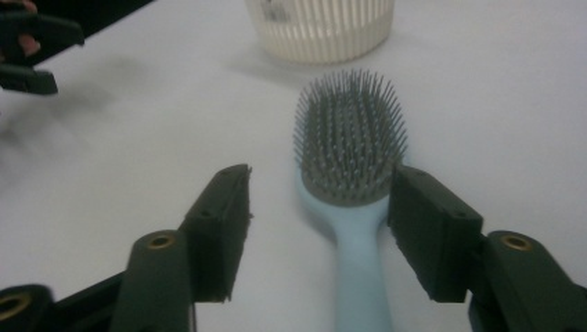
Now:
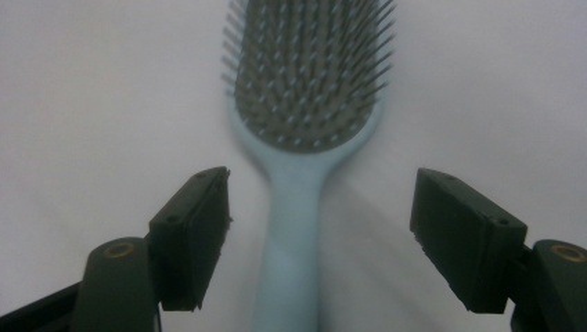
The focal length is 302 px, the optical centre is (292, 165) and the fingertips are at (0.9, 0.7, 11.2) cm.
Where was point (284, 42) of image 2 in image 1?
[333, 133]
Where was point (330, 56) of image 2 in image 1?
[364, 135]
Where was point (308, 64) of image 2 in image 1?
[350, 141]
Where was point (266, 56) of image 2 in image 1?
[323, 141]
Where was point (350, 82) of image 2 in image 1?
[381, 148]
